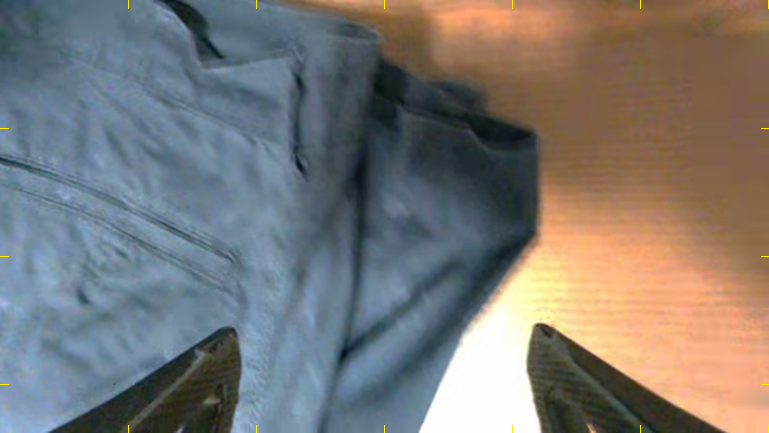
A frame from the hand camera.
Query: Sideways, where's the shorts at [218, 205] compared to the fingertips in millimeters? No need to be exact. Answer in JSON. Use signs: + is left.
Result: {"left_mm": 88}
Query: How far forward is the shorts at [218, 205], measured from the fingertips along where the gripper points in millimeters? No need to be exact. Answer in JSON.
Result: {"result_mm": 119}
